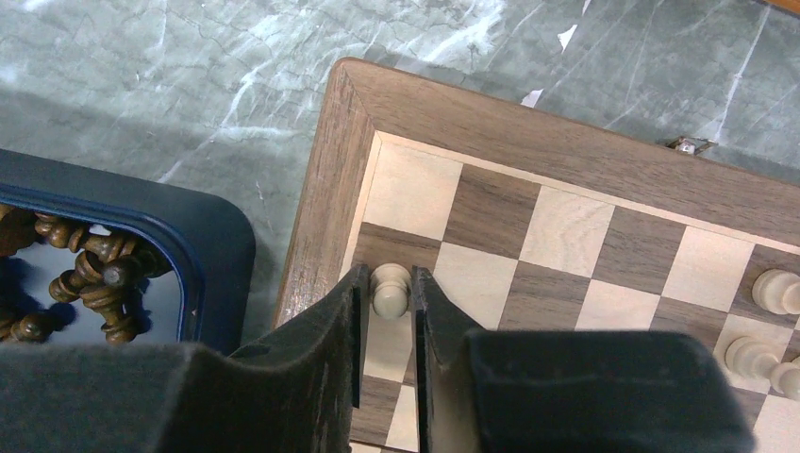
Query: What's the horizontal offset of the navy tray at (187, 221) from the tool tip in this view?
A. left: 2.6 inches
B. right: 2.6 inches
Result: A
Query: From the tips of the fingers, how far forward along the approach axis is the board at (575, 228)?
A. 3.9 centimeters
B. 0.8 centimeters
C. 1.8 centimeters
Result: C
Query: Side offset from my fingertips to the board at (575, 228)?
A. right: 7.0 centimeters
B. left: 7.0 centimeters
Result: A
